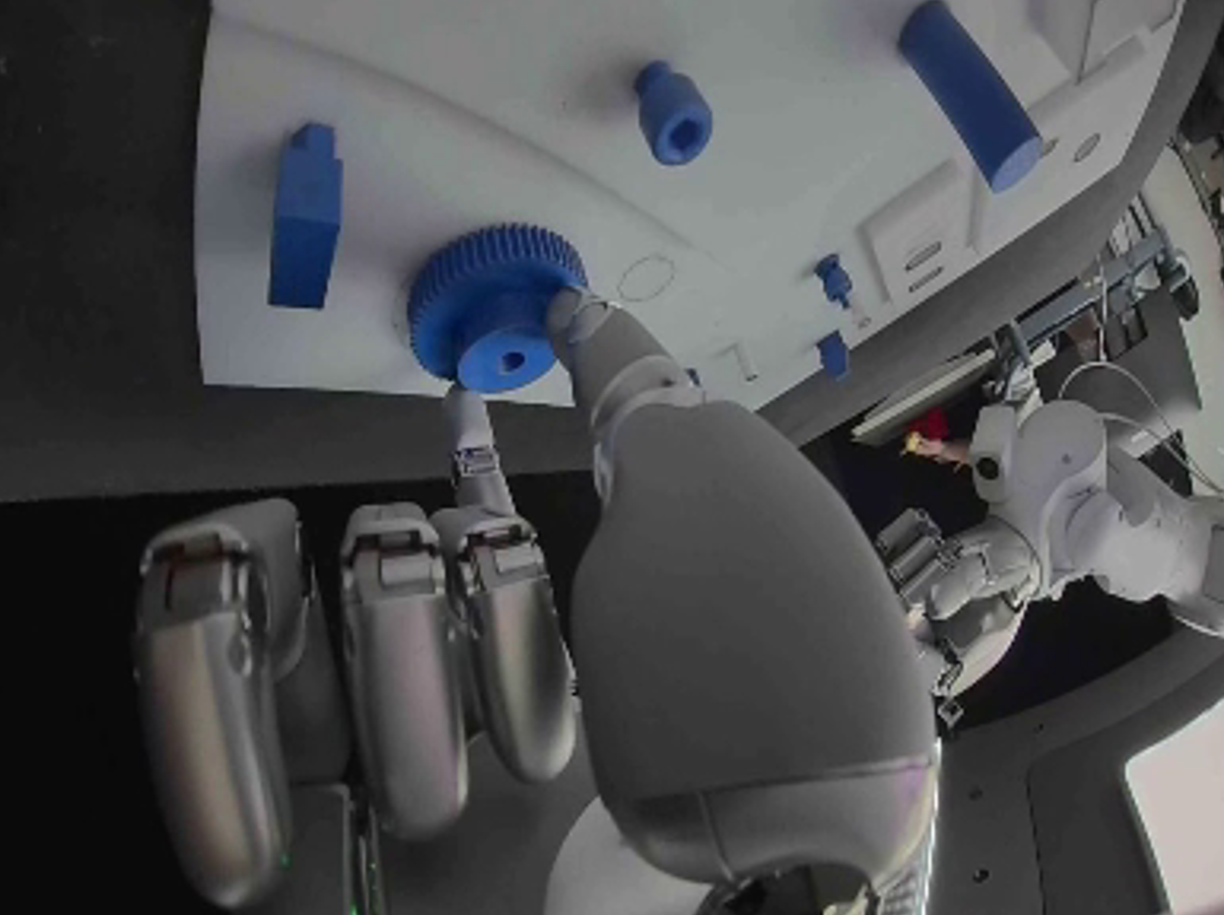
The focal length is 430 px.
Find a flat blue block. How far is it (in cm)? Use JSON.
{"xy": [306, 214], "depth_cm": 6.0}
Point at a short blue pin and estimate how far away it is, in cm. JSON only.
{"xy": [672, 112], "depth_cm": 6.6}
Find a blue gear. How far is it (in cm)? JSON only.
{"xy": [497, 303], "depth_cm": 11.7}
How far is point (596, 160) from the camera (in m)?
0.09
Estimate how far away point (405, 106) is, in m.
0.07
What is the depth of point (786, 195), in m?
0.12
